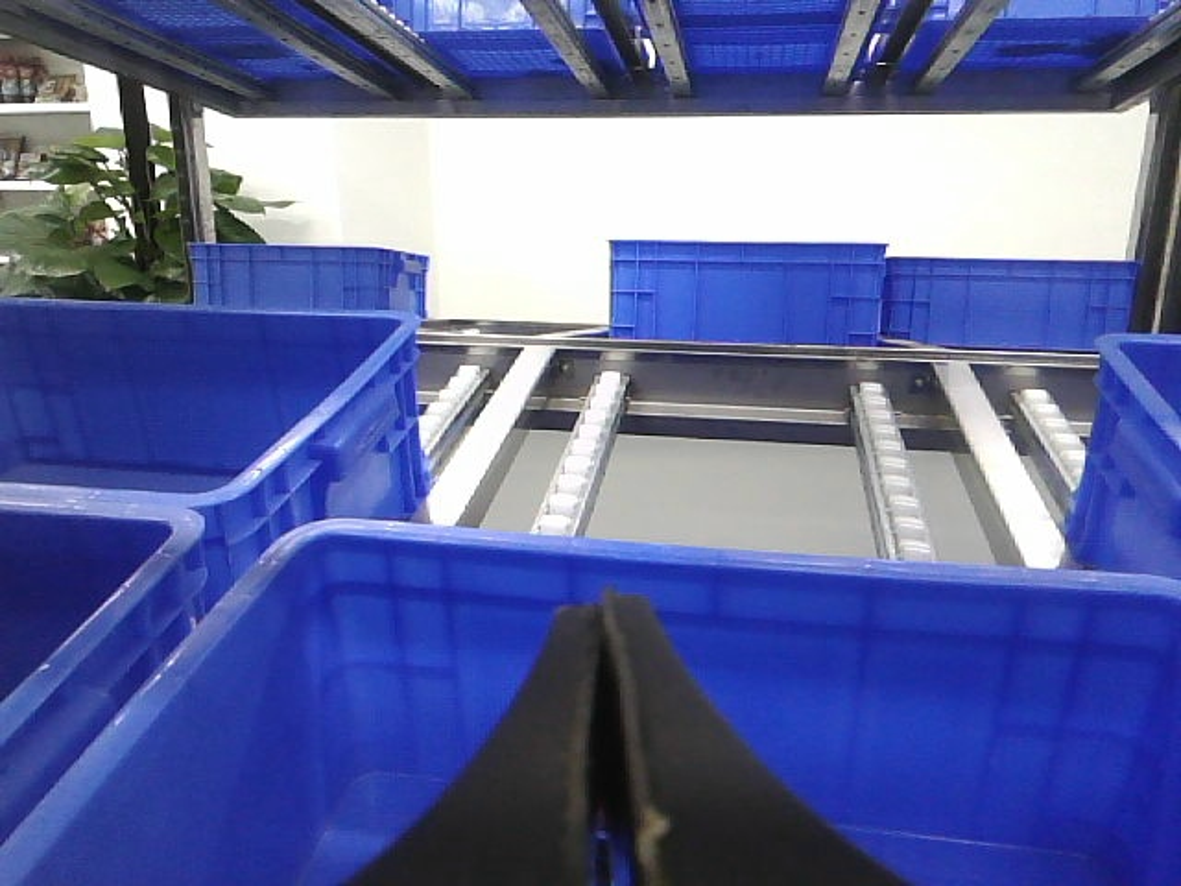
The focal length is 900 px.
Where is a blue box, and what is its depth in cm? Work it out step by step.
Pixel: (235, 275)
Edge pixels: (193, 273), (425, 283)
Apparent span = √((425 − 193)² + (283 − 273)²) = 232 px
Physical span ≈ 43.4 cm
Depth = focal length × physical span / apparent span = 900 × 43.4 / 232 = 168.4 cm
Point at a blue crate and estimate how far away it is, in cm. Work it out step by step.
Pixel: (781, 294)
Edge pixels: (611, 291), (878, 294)
Apparent span = √((878 − 611)² + (294 − 291)²) = 267 px
Physical span ≈ 38.5 cm
Depth = focal length × physical span / apparent span = 900 × 38.5 / 267 = 129.8 cm
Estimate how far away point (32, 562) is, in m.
0.476
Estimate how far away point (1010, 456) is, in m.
0.797
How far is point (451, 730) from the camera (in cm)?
48.2
